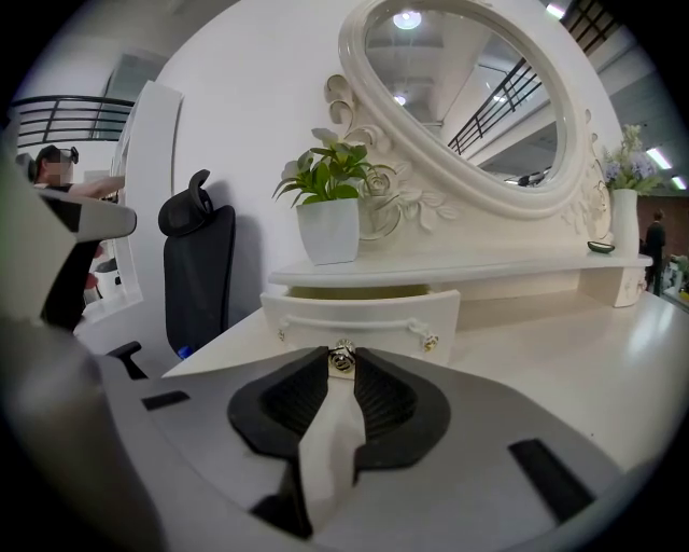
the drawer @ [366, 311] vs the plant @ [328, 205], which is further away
plant
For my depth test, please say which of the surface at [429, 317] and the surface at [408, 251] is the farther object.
surface at [408, 251]
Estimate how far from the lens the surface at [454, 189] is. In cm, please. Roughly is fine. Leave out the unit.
20
